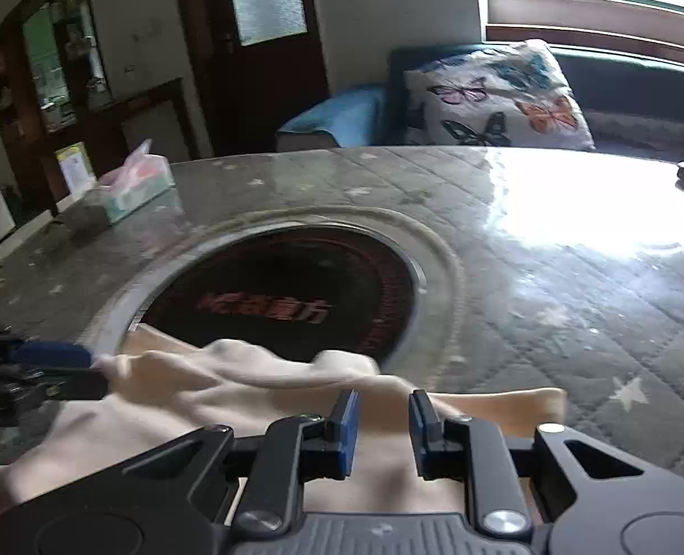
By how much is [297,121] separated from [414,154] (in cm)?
91.9

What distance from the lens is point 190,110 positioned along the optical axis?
2.334 m

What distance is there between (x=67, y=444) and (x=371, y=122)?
1492 millimetres

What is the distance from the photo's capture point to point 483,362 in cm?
21.7

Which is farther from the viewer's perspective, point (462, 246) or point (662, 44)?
point (662, 44)

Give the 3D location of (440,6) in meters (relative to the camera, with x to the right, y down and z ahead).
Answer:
(0.406, -1.223, 1.542)

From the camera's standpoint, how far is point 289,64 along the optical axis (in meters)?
2.104

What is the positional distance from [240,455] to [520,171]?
433mm

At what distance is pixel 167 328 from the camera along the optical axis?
305mm

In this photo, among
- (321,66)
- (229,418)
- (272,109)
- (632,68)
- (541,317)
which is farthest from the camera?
(272,109)

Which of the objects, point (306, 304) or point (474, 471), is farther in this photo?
point (306, 304)

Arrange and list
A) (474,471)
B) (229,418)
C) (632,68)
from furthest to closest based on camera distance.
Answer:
1. (632,68)
2. (229,418)
3. (474,471)

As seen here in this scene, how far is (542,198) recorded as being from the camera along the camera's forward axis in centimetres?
36.4

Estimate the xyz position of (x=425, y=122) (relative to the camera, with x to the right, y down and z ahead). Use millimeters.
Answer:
(290, -559, 1404)

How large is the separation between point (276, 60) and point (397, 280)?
88.60 inches

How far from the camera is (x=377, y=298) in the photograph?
288 mm

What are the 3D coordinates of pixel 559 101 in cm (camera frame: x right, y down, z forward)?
(76.4, -64.8, 125.7)

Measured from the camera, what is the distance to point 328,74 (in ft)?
6.281

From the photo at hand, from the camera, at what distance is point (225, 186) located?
20.98 inches

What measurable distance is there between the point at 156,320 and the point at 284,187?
0.234m

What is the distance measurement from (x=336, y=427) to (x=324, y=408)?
0.248 ft

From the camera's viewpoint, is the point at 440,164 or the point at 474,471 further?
the point at 440,164

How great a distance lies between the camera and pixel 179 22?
6.538ft
